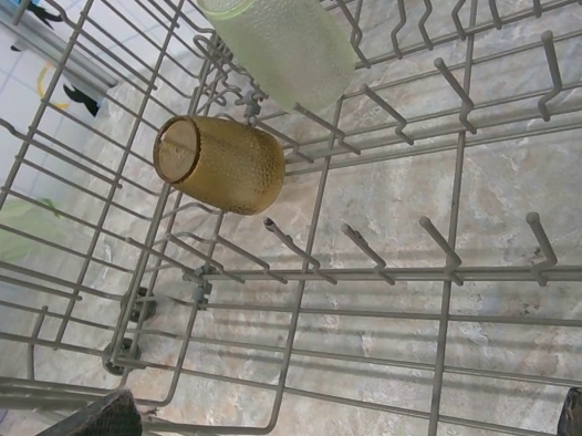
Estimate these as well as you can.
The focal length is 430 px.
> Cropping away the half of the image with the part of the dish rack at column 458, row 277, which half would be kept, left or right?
Left
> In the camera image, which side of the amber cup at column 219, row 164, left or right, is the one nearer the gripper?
Right
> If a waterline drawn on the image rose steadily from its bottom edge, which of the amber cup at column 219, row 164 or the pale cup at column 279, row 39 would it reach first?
The amber cup
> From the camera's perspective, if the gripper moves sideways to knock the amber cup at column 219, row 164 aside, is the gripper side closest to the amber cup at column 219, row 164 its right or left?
Left
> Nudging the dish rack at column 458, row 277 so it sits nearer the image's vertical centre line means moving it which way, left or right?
Left
